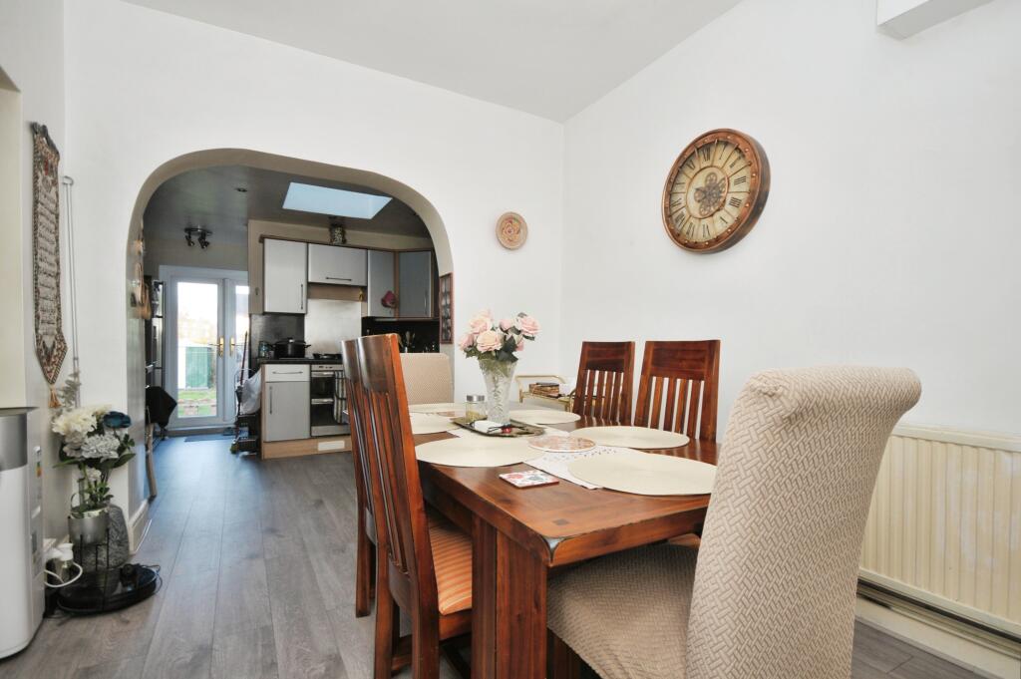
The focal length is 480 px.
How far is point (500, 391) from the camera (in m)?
1.740
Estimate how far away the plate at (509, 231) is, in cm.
353.2
